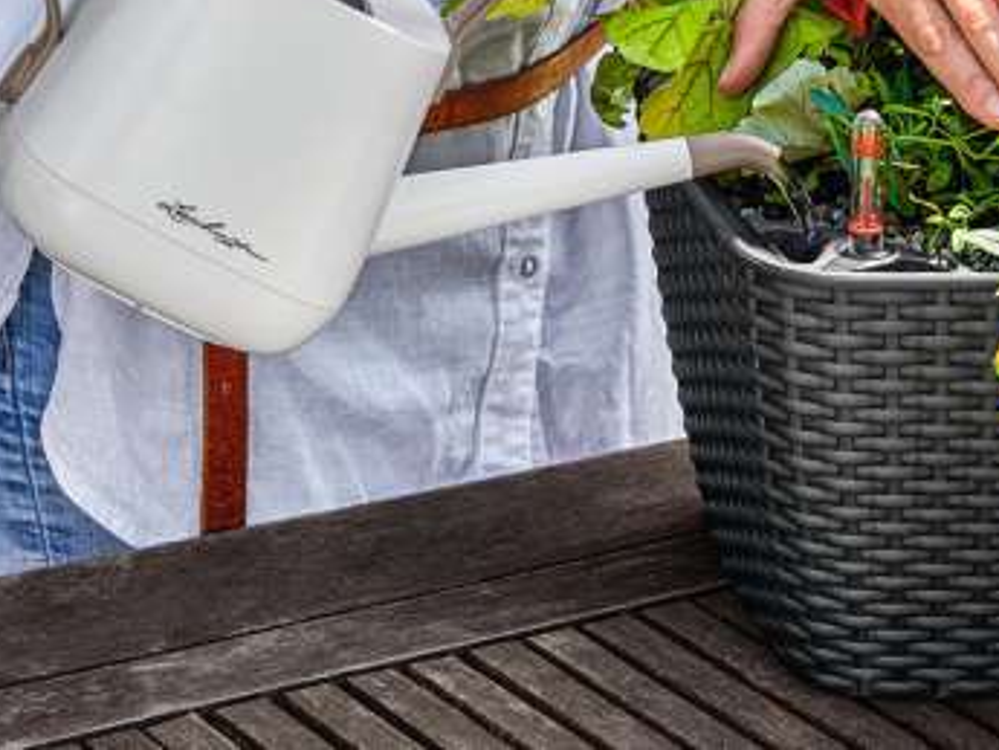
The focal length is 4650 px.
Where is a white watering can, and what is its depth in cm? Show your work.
Pixel: (259, 108)
Endpoints: (33, 44), (774, 166)
Size in the image = √((774 - 33)² + (166 - 44)²) = 751 px
Actual size ≈ 30.4 cm
Distance from the camera = focal length · actual size / size in the image = 4650 · 30.4 / 751 = 188.2 cm
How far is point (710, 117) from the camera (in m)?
2.00
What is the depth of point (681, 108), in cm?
201.0
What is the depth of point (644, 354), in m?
2.28
